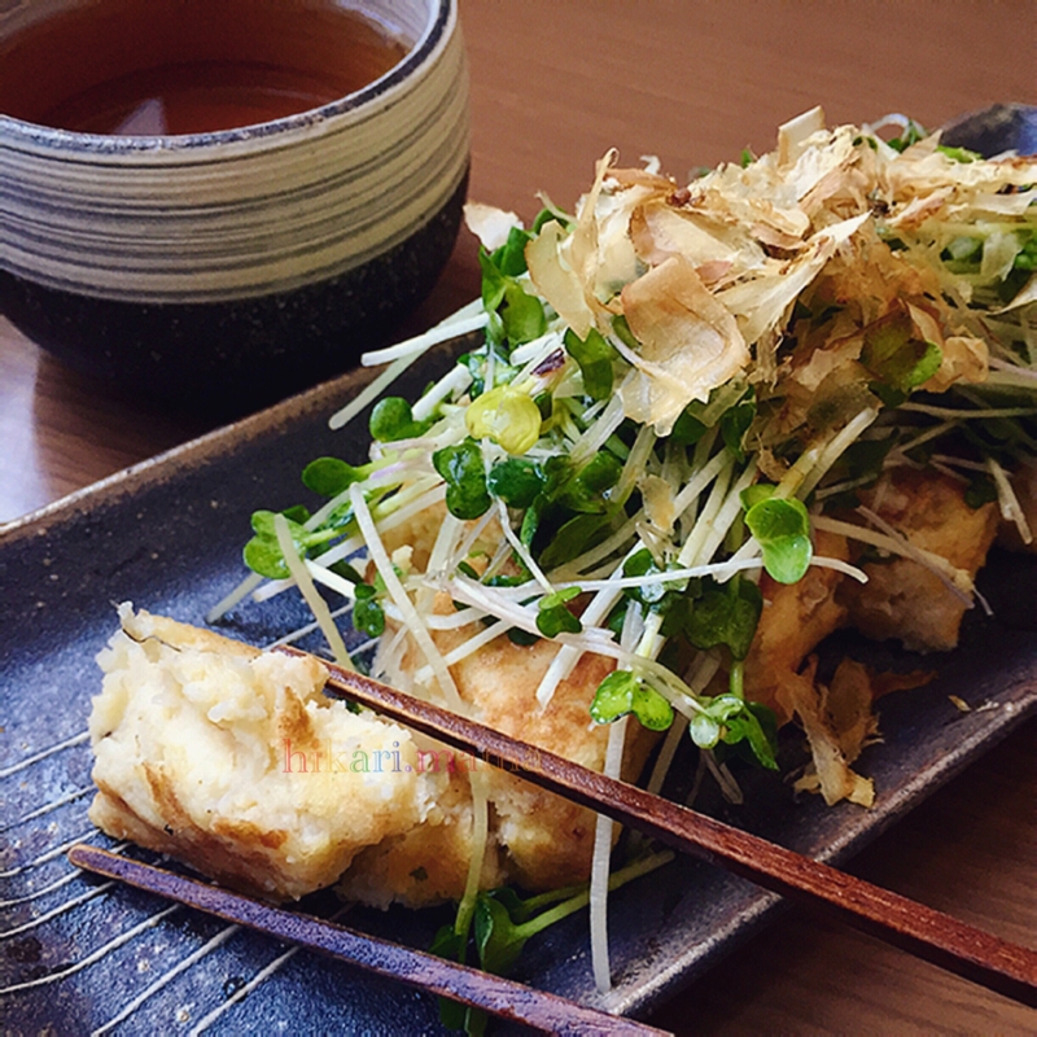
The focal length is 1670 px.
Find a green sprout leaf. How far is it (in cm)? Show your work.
Location: (782, 537)
Opposite edges: (769, 498), (796, 581)
Apparent size = sqrt((796 - 769)^2 + (581 - 498)^2) = 87 px
True size ≈ 1.3 cm
Distance from the camera = focal length * true size / apparent size = 1670 * 1.3 / 87 = 25.0 cm
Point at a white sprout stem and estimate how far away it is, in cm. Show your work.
Location: (603, 865)
Opposite edges: (598, 989), (618, 720)
Apparent size = sqrt((618 - 598)^2 + (989 - 720)^2) = 270 px
True size ≈ 3.9 cm
Distance from the camera = focal length * true size / apparent size = 1670 * 3.9 / 270 = 24.1 cm
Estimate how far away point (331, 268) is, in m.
0.303
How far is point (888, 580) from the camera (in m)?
0.280
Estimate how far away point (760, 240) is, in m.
0.265
